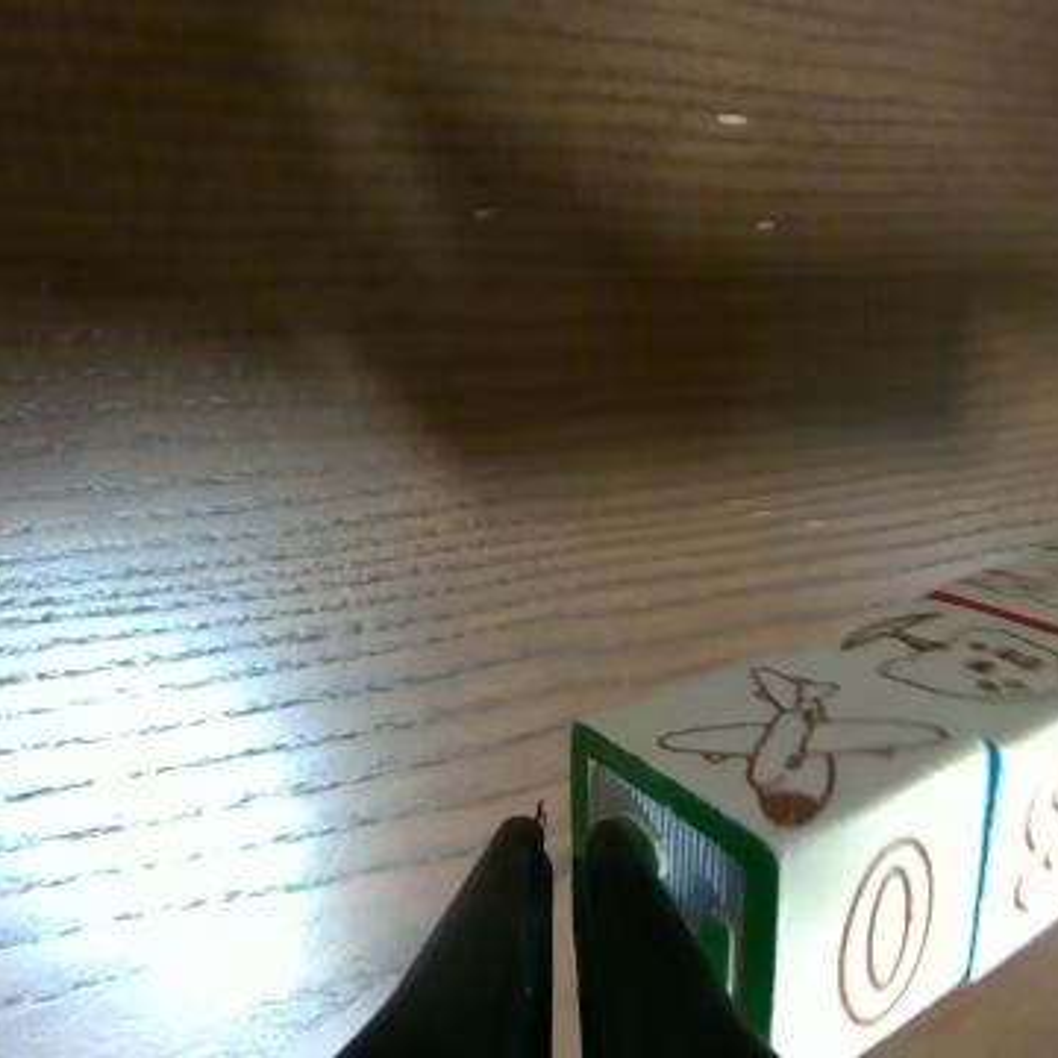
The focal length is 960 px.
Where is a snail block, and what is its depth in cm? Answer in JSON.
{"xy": [889, 789], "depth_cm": 8.3}
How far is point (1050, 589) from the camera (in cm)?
12.2
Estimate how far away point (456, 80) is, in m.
0.127
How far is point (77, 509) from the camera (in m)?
0.122
